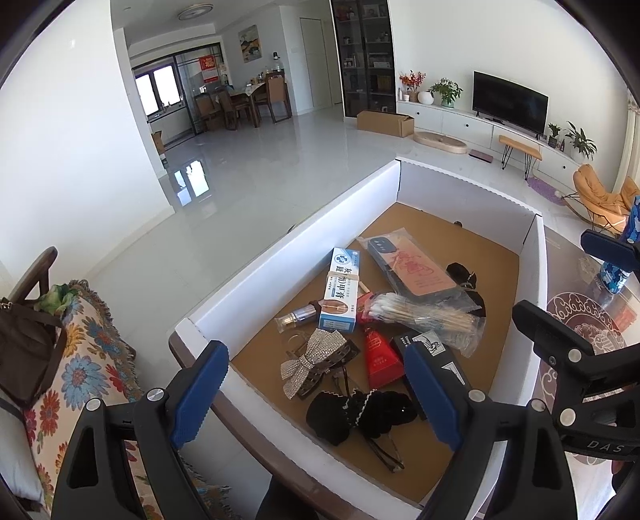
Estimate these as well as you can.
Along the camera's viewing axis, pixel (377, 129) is 2.36 m out.
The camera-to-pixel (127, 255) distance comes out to 1.53 m.
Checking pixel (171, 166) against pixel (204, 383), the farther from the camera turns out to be pixel (171, 166).
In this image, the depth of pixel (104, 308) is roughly 0.72 m.
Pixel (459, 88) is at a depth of 1.74 m.
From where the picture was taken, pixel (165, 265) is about 1.36 m away.
